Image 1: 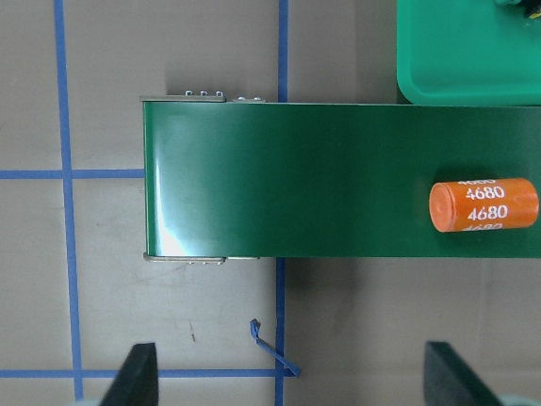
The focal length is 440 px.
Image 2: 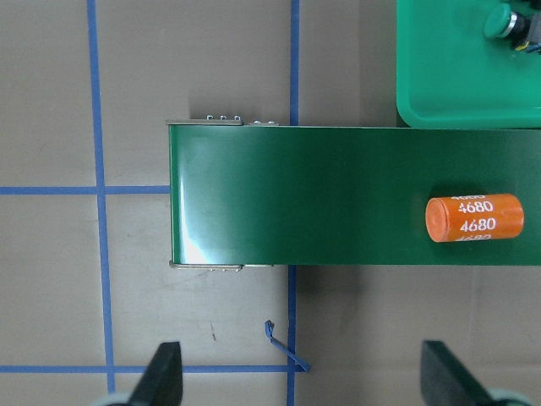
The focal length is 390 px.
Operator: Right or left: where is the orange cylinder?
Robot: right
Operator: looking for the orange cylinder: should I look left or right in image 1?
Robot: right
